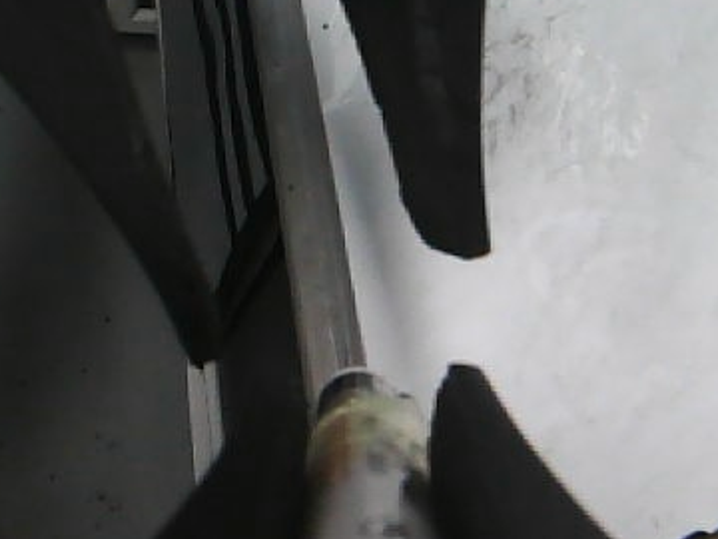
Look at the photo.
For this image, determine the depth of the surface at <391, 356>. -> Close to 28.7 centimetres.
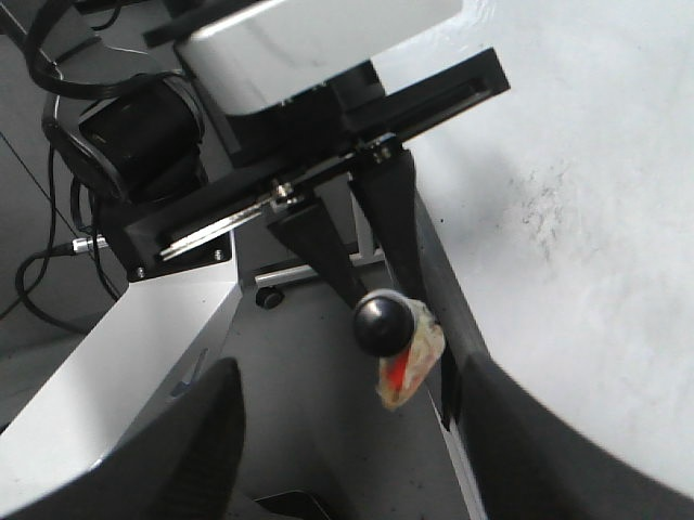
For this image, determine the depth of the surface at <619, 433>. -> Close to 22.0 centimetres.
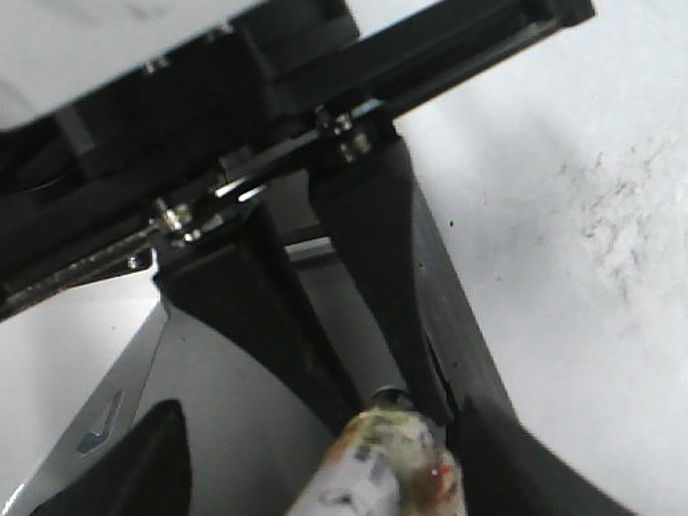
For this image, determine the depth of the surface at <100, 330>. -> Close to 40.7 centimetres.
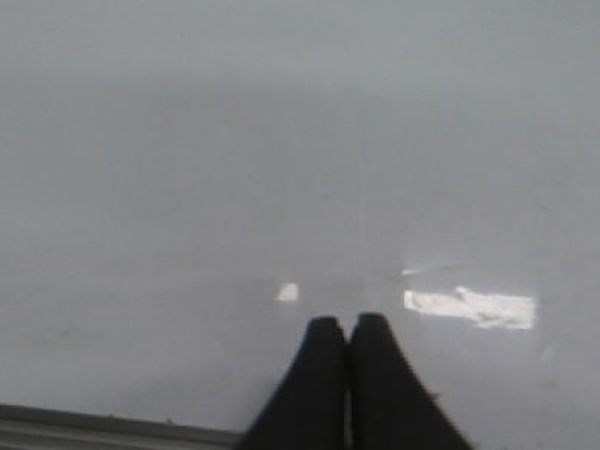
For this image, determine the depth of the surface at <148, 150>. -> Close to 17.0 centimetres.
